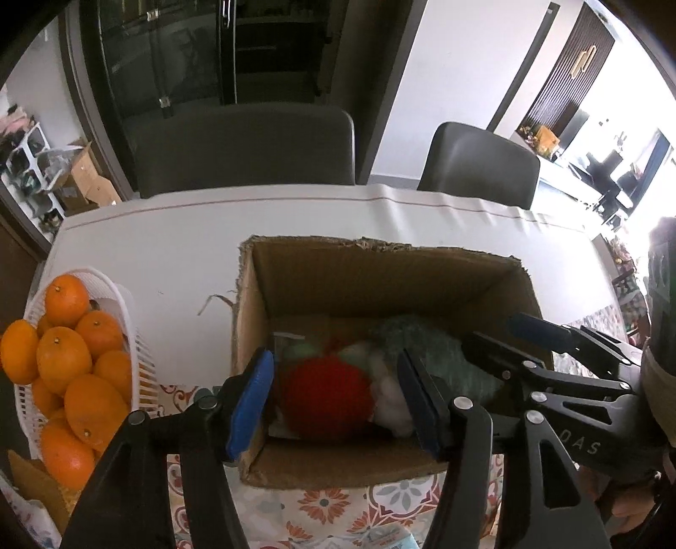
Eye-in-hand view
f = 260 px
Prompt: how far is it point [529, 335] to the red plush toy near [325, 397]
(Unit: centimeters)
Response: 15.9 cm

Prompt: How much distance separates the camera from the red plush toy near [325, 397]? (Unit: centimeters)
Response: 17.6 cm

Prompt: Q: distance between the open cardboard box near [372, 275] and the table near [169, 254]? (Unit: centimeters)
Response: 27.9 cm

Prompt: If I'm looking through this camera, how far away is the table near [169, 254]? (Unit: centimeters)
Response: 30.4 cm

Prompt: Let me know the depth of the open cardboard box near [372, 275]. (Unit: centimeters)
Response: 20.1 cm

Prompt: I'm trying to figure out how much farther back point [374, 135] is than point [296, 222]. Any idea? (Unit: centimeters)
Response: 77.9 cm

